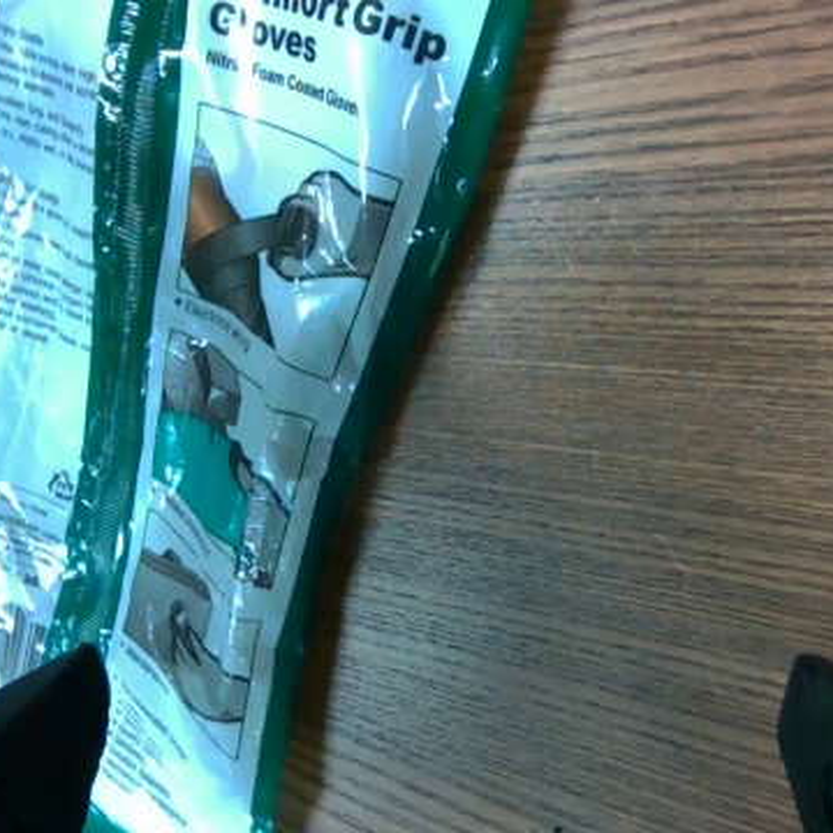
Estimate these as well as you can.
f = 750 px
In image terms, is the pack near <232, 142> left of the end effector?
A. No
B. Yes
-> B
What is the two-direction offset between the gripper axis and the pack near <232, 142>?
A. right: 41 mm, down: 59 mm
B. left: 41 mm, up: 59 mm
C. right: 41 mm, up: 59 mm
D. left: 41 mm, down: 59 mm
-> B
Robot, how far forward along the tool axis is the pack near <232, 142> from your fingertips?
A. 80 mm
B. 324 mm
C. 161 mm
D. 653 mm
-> A
